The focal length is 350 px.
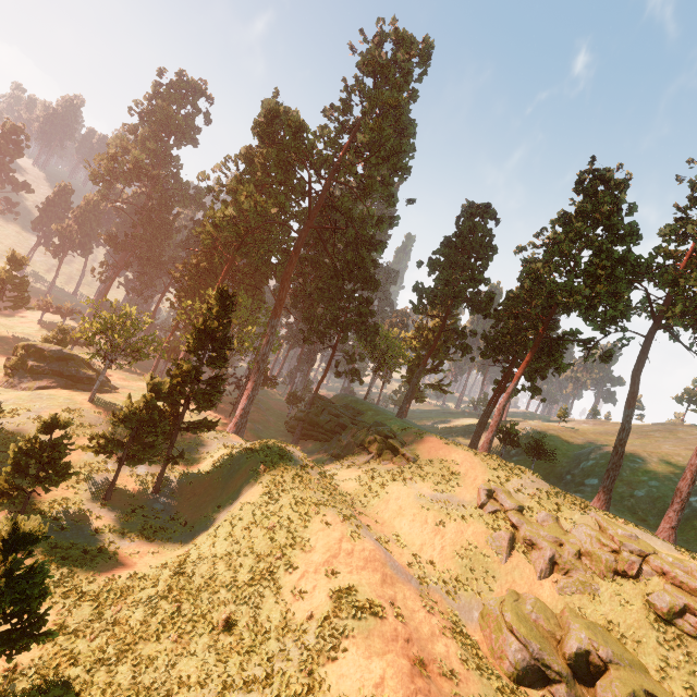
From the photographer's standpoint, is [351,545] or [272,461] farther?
[272,461]

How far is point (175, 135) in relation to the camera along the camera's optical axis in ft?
219

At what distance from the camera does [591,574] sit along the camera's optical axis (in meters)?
20.7

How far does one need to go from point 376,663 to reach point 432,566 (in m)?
9.57

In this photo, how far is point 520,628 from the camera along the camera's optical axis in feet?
56.6

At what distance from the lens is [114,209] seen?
76062 mm

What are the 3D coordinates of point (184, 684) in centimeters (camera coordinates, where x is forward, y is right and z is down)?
(1212, -570, 1169)

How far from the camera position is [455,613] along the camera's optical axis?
764 inches

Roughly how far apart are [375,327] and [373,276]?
22.2 ft

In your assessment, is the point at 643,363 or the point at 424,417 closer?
the point at 643,363

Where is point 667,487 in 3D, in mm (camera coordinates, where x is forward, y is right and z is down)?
(33812, 30907, 13472)

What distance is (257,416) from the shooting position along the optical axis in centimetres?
5331

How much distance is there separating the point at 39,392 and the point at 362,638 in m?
35.5

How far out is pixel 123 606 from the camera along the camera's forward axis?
15719 mm

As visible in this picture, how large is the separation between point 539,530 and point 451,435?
33.7 meters

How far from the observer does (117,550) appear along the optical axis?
1953cm

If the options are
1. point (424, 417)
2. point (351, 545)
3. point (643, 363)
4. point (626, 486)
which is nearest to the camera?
point (351, 545)

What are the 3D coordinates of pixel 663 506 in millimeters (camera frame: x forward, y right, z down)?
(31844, 28809, 14479)

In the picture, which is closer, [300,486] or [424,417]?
[300,486]

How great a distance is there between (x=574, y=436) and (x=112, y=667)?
185 feet

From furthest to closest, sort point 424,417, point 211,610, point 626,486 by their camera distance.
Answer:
point 424,417 > point 626,486 > point 211,610

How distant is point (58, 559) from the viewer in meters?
17.5

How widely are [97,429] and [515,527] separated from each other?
34587mm
